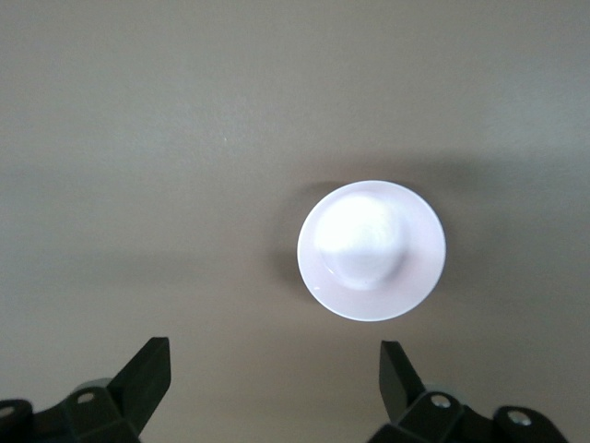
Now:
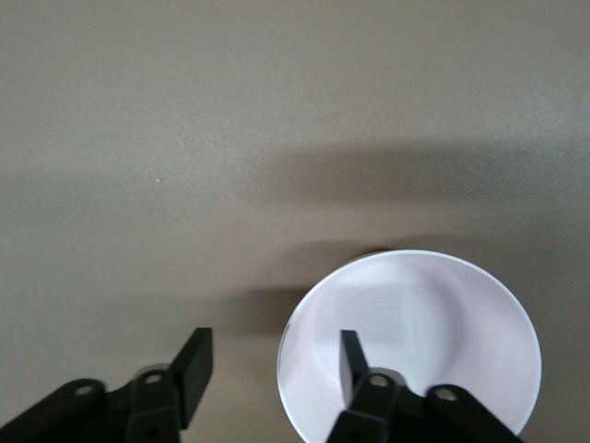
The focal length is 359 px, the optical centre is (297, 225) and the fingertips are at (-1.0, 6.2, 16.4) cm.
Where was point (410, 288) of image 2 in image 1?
[376, 212]
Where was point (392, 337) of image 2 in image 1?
[366, 244]
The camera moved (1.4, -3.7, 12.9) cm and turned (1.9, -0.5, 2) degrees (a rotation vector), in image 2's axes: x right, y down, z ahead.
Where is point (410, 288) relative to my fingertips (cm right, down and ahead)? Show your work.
In image 1: (376, 212)
Lens distortion: small
Without the rotation = (376, 212) rotated by (-1.9, 0.5, -2) degrees = (379, 221)
Disparity in y = 221 - 288 = -67 px
Pixels from centre = 221 - 225 = -4 px
Depth = (focal length * move down - pixels from centre * move ahead) / disparity = (359 * (-3.7) - (-4) * 12.9) / (-67) = (-1328.3 - (-51.6)) / (-67) = -1276.7 / (-67) = 19.1 cm
Right of the camera = (x - centre x) * depth / focal length = (410 - 297) * 19.1 / 359 = 6.0 cm
Down from the camera = (y - centre y) * depth / focal length = (288 - 225) * 19.1 / 359 = 3.4 cm
From the fingertips = (right, down, depth) - fingertips = (6.0, 3.4, 19.1) - (-1.0, 6.2, 16.4) = (7.0, -2.8, 2.7) cm
Would the fingertips close on that exact spot? no
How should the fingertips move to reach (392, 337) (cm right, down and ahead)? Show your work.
In image 1: (366, 244)
Lens distortion: small
Without the rotation = (366, 244) rotated by (-1.9, 0.5, -2) degrees = (370, 254)
Disparity in y = 254 - 337 = -83 px
Pixels from centre = 254 - 225 = 29 px
Depth = (focal length * move down - pixels from centre * move ahead) / disparity = (359 * (-3.7) - 29 * 12.9) / (-83) = (-1328.3 - 374.1) / (-83) = -1702.4 / (-83) = 20.5 cm
Right of the camera = (x - centre x) * depth / focal length = (392 - 297) * 20.5 / 359 = 5.4 cm
Down from the camera = (y - centre y) * depth / focal length = (337 - 225) * 20.5 / 359 = 6.4 cm
From the fingertips = (right, down, depth) - fingertips = (5.4, 6.4, 20.5) - (-1.0, 6.2, 16.4) = (6.4, 0.2, 4.1) cm
Would the fingertips close on that exact spot? no
